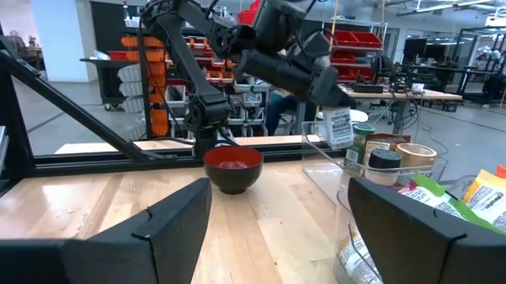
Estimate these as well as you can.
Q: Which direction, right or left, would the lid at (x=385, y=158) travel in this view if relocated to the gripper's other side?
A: Left.
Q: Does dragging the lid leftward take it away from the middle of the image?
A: No.
